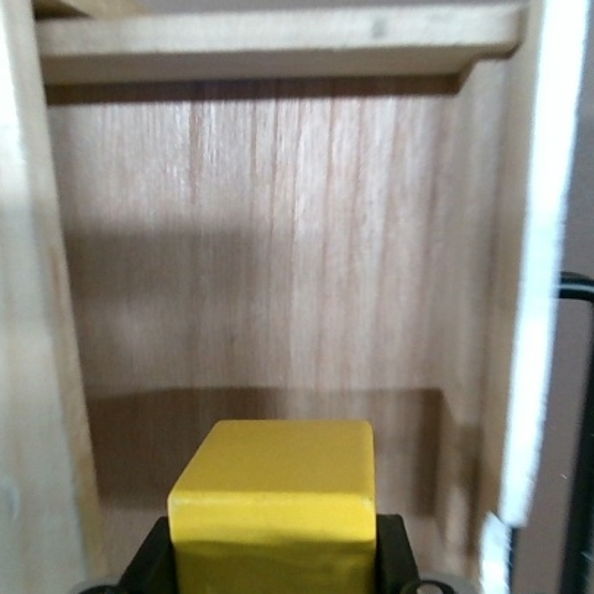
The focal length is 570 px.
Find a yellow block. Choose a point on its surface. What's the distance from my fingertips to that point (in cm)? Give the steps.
Where the fingertips would meet: at (279, 542), depth ≈ 16.4 cm
Yellow block: at (274, 543), depth ≈ 13.9 cm
Forward = object depth − fingertip depth = 13.9 − 16.4 = -2.5 cm
Right of the fingertips ≈ 0.0 cm
Down from the fingertips ≈ -0.9 cm
Total distance = √(forward² + right² + down²) = √((-2.5)² + 0.0² + (-0.9)²) = 2.7 cm
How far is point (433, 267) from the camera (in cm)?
19.0
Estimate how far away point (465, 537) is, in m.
0.191
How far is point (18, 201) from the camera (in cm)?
13.2
